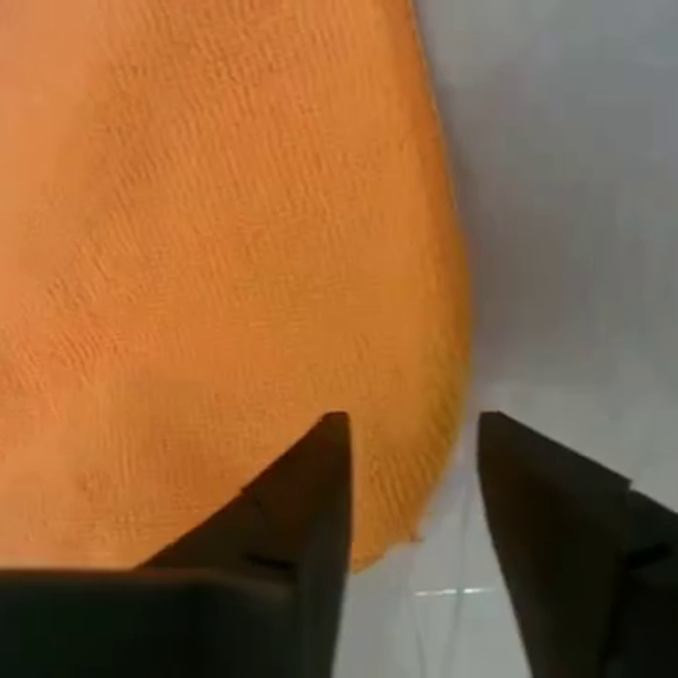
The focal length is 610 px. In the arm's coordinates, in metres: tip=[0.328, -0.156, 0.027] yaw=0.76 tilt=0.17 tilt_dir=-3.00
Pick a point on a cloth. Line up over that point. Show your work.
Cloth: pixel (102, 200)
Spot straight below the gripper: (421, 395)
Gap right in the image ≈ -0.073 m
Gap up in the image ≈ 0.043 m
Image right, in the arm's axes = (cos(yaw), sin(yaw)) = (cos(0.76), sin(0.76)) = (0.725, 0.689)
Image up, in the arm's axes = (-sin(yaw), cos(yaw)) = (-0.689, 0.725)
Move = gap right × image right + gap up × image up = -0.073 × (0.725, 0.689) + 0.043 × (-0.689, 0.725) = (-0.083, -0.019) m
Target = tip + move = (0.328, -0.156) + (-0.083, -0.019) = (0.245, -0.175) m
Distance to move = √((-0.083)² + (-0.019)²) = 0.085 m
Lined up before moving (within 0.02 m)? 0.085 ≥ 0.02, so no
